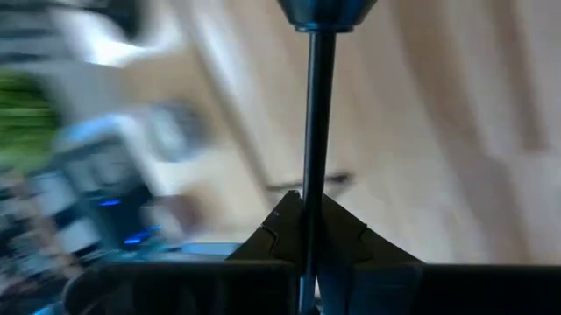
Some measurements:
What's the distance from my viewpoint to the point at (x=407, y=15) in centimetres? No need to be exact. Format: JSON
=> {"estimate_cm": 26}
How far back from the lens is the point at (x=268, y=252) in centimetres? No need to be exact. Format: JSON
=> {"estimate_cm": 6}
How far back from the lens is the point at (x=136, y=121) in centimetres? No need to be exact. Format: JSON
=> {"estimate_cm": 32}
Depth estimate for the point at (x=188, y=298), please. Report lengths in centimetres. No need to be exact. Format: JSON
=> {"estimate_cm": 4}
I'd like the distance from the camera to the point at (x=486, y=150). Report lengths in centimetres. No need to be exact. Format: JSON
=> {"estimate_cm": 27}
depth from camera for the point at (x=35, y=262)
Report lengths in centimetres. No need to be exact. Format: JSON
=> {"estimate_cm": 228}
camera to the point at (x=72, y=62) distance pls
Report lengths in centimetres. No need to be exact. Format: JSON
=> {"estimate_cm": 30}
